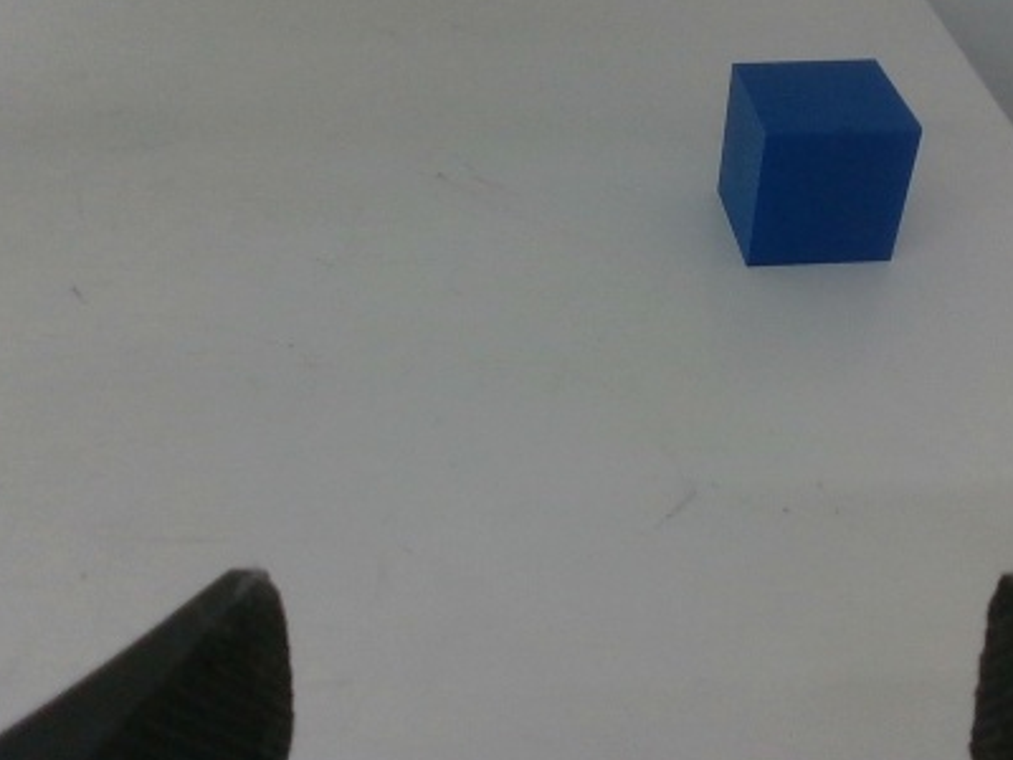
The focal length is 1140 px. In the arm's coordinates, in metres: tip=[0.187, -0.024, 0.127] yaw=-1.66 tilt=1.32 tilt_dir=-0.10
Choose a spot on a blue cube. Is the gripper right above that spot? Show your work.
Blue cube: pixel (821, 160)
Spot straight below the gripper: below the image
Gap right in the image: about 0.071 m
Gap up in the image: about 0.250 m
Image right, in the arm's axes = (cos(yaw), sin(yaw)) = (cos(-1.66), sin(-1.66)) = (-0.089, -0.996)
Image up, in the arm's axes = (-sin(yaw), cos(yaw)) = (0.996, -0.089)
Move = gap right * image right + gap up * image up = 0.071 * (-0.089, -0.996) + 0.250 * (0.996, -0.089) = (0.243, -0.093) m
New position = tip + move = (0.187, -0.024) + (0.243, -0.093) = (0.430, -0.117) m
Distance to move = sqrt(0.243^2 + (-0.093)^2) = 0.260 m
Lined up (within 0.02 m)? 0.260 >= 0.02, so no
